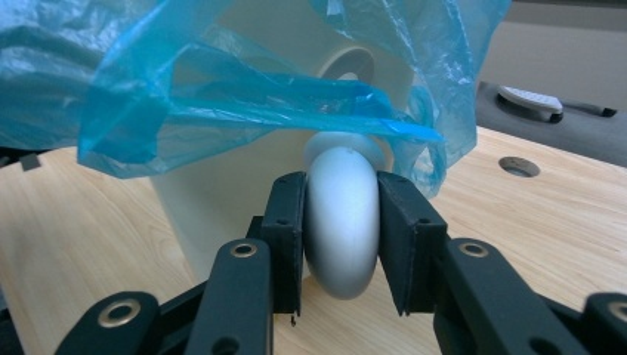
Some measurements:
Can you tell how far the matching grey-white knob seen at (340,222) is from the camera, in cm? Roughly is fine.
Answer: Approximately 9 centimeters
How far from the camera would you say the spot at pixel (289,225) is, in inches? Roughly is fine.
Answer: Approximately 3 inches
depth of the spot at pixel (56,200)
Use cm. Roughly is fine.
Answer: Approximately 40 centimeters
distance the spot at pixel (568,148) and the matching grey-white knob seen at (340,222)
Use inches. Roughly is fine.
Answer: Approximately 75 inches
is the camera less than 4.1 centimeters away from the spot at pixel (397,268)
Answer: No
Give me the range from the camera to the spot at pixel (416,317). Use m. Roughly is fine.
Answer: Approximately 0.26 meters
